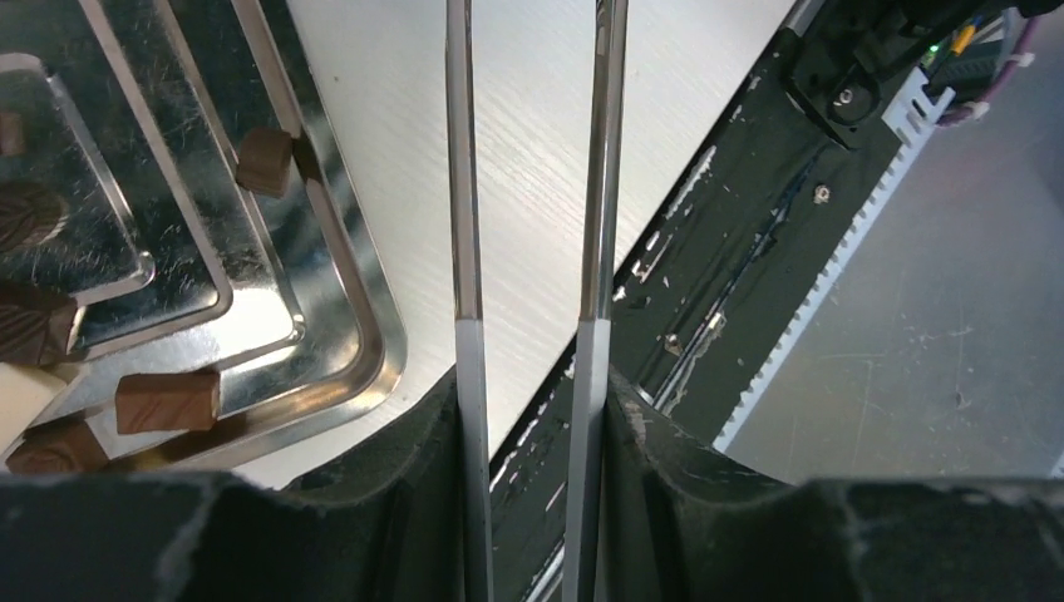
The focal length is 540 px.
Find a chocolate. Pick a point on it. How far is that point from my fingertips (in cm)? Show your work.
Where the fingertips would meet: at (533, 371), depth: about 14.9 cm
Chocolate: at (164, 401), depth: about 21.6 cm
Ahead = object depth - fingertip depth = 21.6 - 14.9 = 6.7 cm
Right of the fingertips: about -14.9 cm
Down from the fingertips: about 2.1 cm
Distance = sqrt(ahead^2 + right^2 + down^2) = sqrt(6.7^2 + (-14.9)^2 + 2.1^2) = 16.5 cm
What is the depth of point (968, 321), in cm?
39.3
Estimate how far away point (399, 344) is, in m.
0.249
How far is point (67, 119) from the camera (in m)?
0.199
